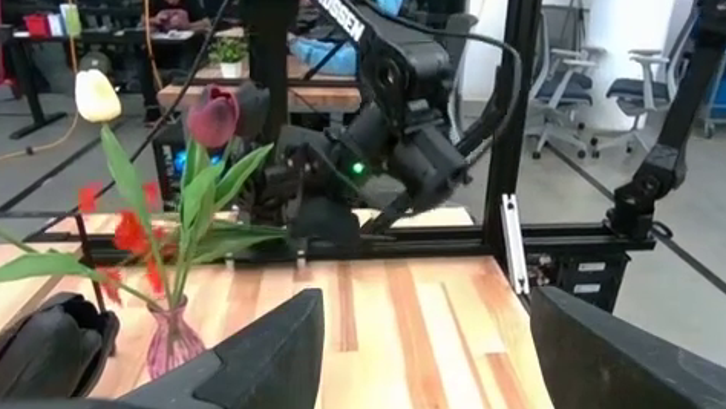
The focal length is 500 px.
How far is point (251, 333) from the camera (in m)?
0.080
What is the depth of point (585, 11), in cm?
413.1
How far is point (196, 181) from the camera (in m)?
0.418
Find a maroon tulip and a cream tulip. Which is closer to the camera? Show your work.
Maroon tulip: pixel (212, 117), depth ~ 38.2 cm
Cream tulip: pixel (97, 97), depth ~ 43.9 cm
Comparison: 38.2 < 43.9
Answer: maroon tulip
